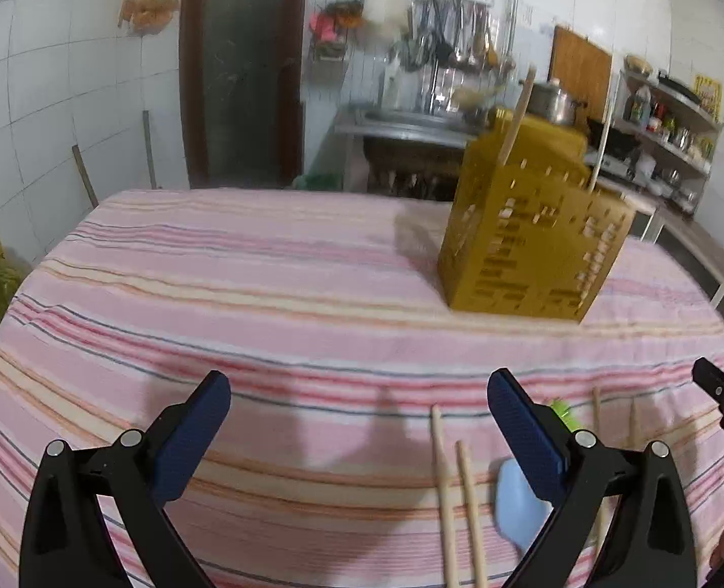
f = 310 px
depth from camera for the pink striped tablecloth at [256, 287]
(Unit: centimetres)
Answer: Along the camera's viewing axis, the pink striped tablecloth at [256, 287] is 25.1 centimetres out.
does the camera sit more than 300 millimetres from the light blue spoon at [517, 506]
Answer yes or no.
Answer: no
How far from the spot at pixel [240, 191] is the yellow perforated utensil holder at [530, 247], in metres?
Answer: A straight line from the yellow perforated utensil holder at [530, 247] to the spot at pixel [240, 191] would be 0.358 metres long.
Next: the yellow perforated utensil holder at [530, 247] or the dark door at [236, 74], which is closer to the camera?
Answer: The nearer to the camera, of the yellow perforated utensil holder at [530, 247] and the dark door at [236, 74], is the yellow perforated utensil holder.
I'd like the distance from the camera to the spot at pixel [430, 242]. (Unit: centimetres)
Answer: The spot at pixel [430, 242] sits 33.3 centimetres from the camera.
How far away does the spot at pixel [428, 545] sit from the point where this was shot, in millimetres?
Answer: Measured from the camera, the spot at pixel [428, 545] is 119 millimetres away.
